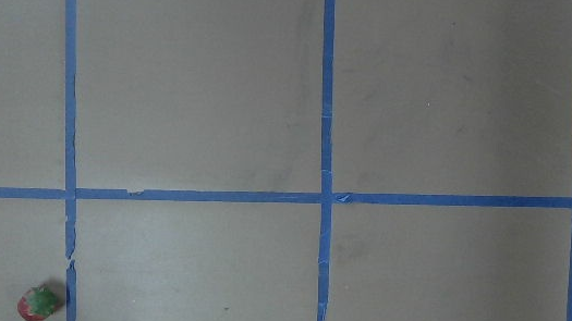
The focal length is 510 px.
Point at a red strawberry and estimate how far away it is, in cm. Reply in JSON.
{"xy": [40, 301], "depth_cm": 46.3}
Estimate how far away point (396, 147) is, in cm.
47.3
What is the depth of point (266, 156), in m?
0.47
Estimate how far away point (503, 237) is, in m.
0.48
